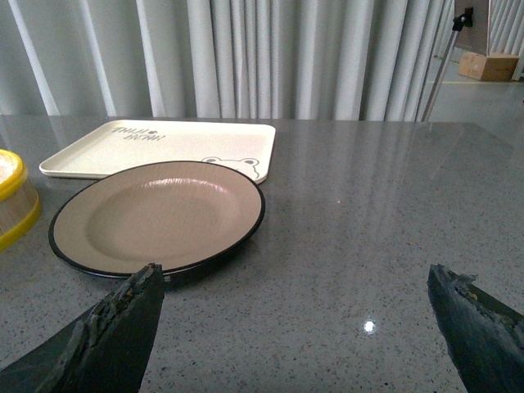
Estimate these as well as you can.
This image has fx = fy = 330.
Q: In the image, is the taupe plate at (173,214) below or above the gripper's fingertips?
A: above
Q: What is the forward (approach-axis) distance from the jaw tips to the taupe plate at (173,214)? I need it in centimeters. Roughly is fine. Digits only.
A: 25
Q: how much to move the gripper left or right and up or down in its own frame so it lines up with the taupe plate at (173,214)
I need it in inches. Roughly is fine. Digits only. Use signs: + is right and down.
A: [-5, 6]
